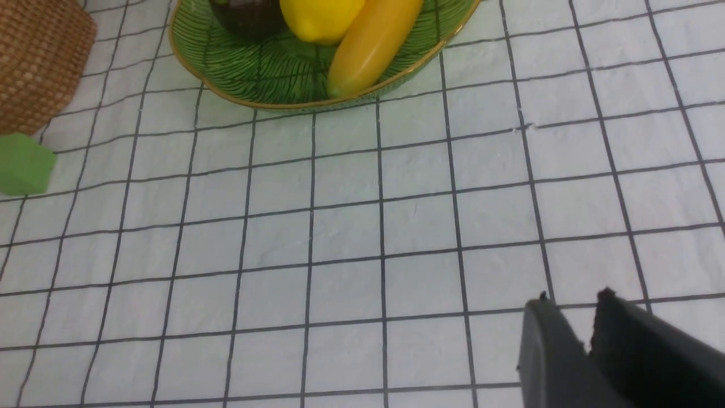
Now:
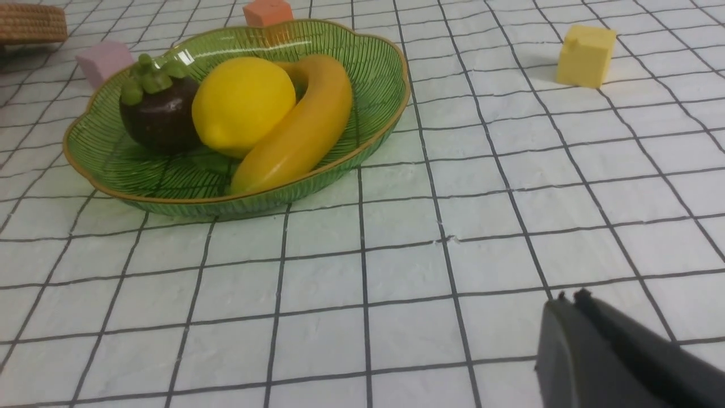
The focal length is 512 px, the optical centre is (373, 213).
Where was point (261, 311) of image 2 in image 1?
[369, 197]
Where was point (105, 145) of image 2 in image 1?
[201, 34]
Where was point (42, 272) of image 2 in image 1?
[183, 164]
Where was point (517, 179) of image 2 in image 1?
[597, 55]
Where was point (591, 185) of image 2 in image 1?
[670, 60]
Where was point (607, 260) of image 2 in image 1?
[673, 145]
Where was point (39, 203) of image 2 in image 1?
[160, 97]
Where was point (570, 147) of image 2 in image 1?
[654, 15]
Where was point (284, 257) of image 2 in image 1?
[380, 147]
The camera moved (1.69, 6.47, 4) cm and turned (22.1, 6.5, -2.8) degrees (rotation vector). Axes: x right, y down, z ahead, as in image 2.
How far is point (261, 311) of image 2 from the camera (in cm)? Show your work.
In image 1: (369, 197)
Lens distortion: small
With the camera's turn undone = (369, 197) rotated by (-22.1, -6.5, 2.8) degrees = (303, 402)
Shift in y = 402 - 311 = 91 px
Pixels from centre = 402 - 213 = 189 px
Depth = (focal length * move down - pixels from centre * move ahead) / shift = (512 * 6.47 - 189 * 4) / 91 = (3312.64 - 756) / 91 = 2556.64 / 91 = 28.1 cm
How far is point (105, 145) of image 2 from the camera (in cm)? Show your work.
In image 1: (201, 34)
Lens distortion: small
With the camera's turn undone = (201, 34) rotated by (-22.1, -6.5, 2.8) degrees = (150, 226)
Shift in y = 226 - 145 = 81 px
Pixels from centre = 226 - 213 = 13 px
Depth = (focal length * move down - pixels from centre * move ahead) / shift = (512 * 6.47 - 13 * 4) / 81 = (3312.64 - 52) / 81 = 3260.64 / 81 = 40.3 cm
